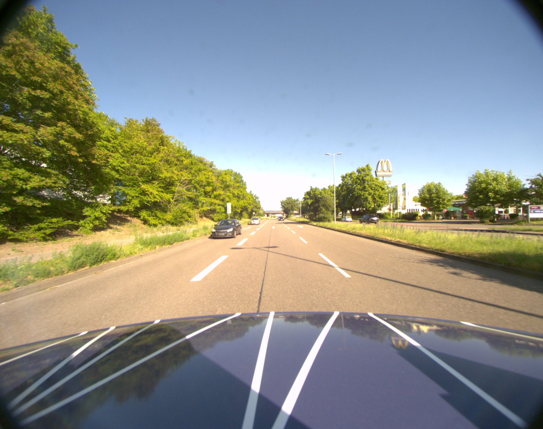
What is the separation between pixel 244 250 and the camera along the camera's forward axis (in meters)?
9.67

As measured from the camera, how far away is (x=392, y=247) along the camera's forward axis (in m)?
8.78

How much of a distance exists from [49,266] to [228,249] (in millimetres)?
6135

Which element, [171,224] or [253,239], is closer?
[253,239]

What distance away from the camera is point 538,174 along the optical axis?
81.6ft

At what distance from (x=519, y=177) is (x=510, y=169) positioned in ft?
5.25

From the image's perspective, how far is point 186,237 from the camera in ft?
40.5

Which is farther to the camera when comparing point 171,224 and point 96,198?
point 171,224

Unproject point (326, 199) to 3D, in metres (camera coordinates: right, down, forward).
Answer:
(8.28, -2.59, 29.00)

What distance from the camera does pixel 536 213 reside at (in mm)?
23683

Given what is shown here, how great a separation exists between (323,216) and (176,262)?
1037 inches

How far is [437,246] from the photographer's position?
7.26 m

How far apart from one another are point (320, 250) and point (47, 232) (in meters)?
12.4

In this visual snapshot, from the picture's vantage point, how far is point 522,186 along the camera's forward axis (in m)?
26.7

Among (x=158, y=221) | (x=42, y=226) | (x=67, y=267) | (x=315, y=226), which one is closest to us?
(x=67, y=267)

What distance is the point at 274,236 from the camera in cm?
1481

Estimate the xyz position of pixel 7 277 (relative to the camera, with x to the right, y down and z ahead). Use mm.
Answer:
(-5673, 1312, 4085)

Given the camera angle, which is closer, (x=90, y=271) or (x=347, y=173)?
(x=90, y=271)

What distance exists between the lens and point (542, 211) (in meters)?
23.6

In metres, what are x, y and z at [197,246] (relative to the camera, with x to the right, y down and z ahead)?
(-4.59, 1.79, 11.59)

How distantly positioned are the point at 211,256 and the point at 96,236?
8.40 meters

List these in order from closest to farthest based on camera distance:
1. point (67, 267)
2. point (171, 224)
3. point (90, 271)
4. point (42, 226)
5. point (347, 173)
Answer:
1. point (67, 267)
2. point (90, 271)
3. point (42, 226)
4. point (171, 224)
5. point (347, 173)

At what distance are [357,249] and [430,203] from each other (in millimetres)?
41598
